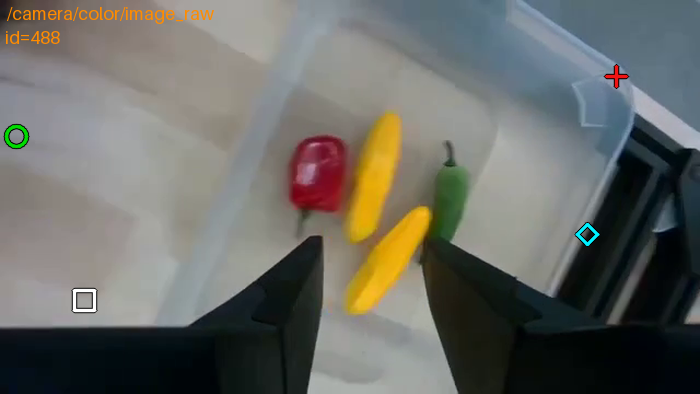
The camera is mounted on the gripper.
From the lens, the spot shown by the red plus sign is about 135mm away.
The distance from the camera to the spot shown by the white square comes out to 160mm.
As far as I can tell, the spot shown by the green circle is 148mm from the camera.
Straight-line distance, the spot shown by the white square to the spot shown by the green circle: 76mm.
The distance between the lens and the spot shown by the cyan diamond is 214mm.
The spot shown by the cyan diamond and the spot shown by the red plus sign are 114mm apart.
